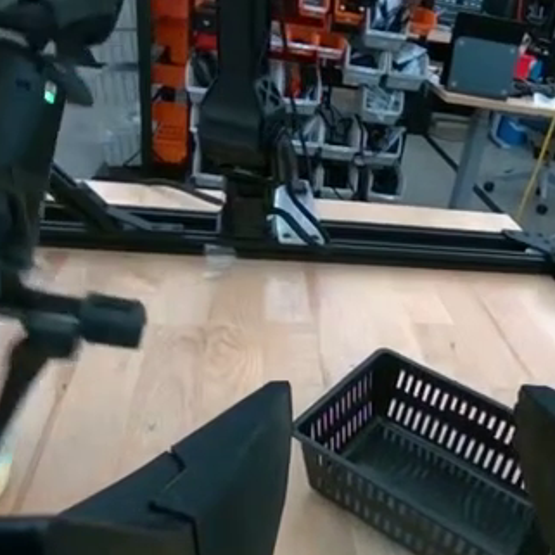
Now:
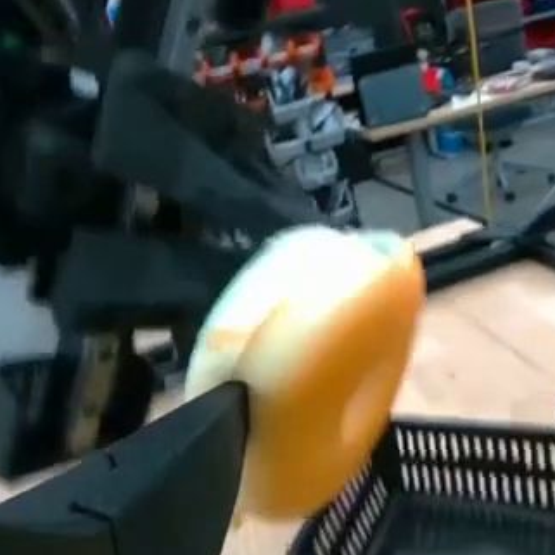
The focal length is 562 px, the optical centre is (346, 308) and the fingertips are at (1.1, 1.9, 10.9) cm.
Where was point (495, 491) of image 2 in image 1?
[460, 446]
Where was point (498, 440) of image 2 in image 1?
[473, 406]
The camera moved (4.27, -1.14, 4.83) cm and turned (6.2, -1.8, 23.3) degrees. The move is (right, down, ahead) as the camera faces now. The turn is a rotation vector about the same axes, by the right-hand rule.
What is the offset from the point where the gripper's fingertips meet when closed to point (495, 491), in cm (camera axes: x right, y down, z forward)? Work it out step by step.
Match in image 1: (460, 446)
Lens distortion: small
Without the rotation = (460, 446) rotated by (-6.2, 1.8, -23.3) degrees = (541, 449)
Shift in x = 541 - 495 = 46 px
Pixels from centre = 541 - 346 = 195 px
Depth = (focal length * move right - pixels from centre * move ahead) / shift = (562 * 4.27 - 195 * 4.83) / 46 = (2399.74 - 941.85) / 46 = 1457.89 / 46 = 31.7 cm
Right of the camera = (x - centre x) * depth / focal length = (495 - 346) * 31.7 / 562 = 8.4 cm
Down from the camera = (y - centre y) * depth / focal length = (491 - 308) * 31.7 / 562 = 10.3 cm
Offset = (right, down, depth) - fingertips = (8.4, 10.3, 31.7) - (1.1, 1.9, 10.9) = (7.3, 8.4, 20.8) cm
Would the fingertips close on that exact spot? no
